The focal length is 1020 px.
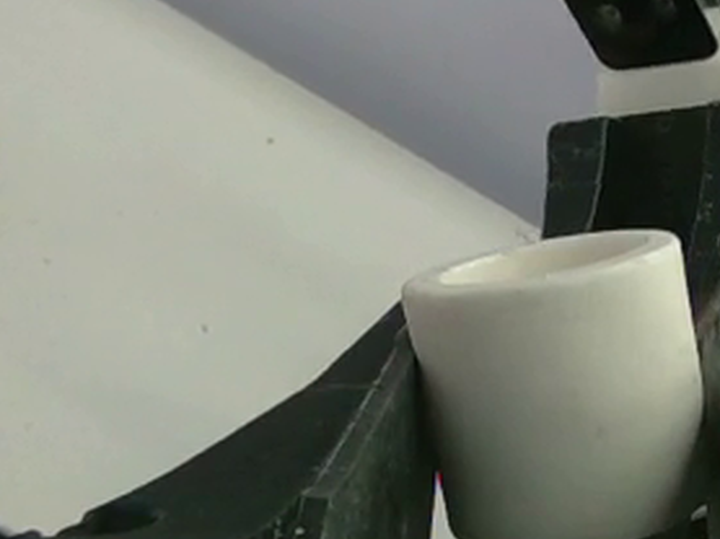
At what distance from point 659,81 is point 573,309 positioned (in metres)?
0.203

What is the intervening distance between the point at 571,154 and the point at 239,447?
209mm

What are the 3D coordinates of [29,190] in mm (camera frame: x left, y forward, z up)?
(179, 602, 45)

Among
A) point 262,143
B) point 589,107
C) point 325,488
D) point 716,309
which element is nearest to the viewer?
point 325,488

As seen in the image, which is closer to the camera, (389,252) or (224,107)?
(389,252)

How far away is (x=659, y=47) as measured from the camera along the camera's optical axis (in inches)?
11.30

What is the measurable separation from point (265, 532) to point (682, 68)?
9.77 inches

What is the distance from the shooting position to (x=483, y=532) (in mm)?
120

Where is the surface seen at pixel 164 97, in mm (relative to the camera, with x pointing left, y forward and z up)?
(131, 729, 120)

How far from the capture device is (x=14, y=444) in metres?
0.472

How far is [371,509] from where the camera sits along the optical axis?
0.092m

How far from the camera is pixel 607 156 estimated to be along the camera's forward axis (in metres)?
0.279

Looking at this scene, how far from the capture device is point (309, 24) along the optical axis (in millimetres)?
849

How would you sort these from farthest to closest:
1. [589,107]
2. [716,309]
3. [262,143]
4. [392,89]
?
[392,89] → [589,107] → [262,143] → [716,309]

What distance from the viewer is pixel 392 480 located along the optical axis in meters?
0.102

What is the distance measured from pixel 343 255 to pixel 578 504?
1.845ft

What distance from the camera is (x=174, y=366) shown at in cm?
54.3

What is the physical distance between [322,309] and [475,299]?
1.668 feet

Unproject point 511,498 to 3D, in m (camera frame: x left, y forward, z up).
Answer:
(-0.017, 0.116, -0.026)

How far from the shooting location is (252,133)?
2.427 ft

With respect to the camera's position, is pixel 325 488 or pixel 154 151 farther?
pixel 154 151

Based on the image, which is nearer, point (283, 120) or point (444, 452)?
point (444, 452)

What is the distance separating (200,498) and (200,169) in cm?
61.1
